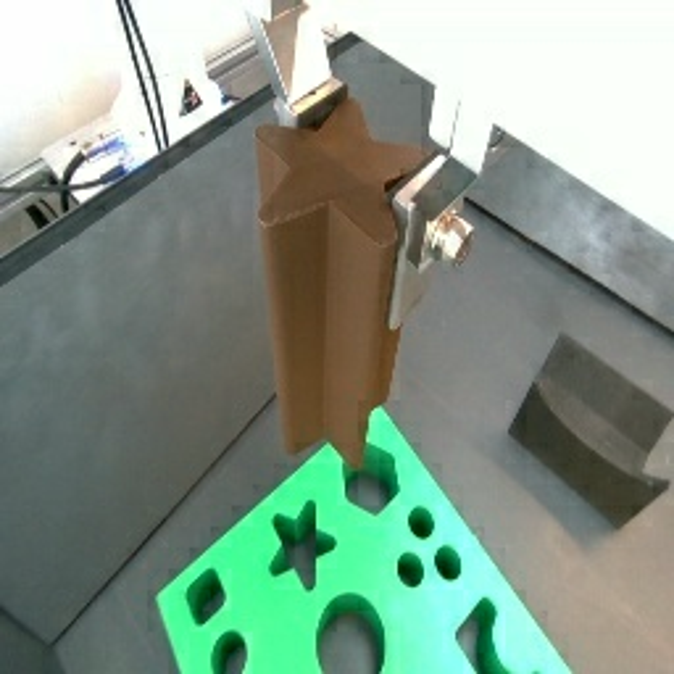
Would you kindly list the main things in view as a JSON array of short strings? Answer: ["metal gripper fingers", "brown star-shaped prism", "green board with shaped holes", "dark block with a curved cut-out", "grey surface", "dark grey walls", "cables"]
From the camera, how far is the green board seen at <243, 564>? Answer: The green board seen at <243, 564> appears at a camera distance of 0.337 meters.
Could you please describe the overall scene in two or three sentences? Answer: A metal gripper is holding a brown star-shaped prism above a grey surface with dark grey walls around it. Below it is a bright green board with variously shaped holes, and a dark block with a curved cut-out lies to the right. Some cables and other equipment are visible beyond the wall at the upper left.
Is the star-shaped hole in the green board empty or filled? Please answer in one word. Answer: Empty
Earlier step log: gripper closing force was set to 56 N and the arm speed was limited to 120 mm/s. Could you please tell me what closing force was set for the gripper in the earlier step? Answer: The gripper closing force was set to 56 N.
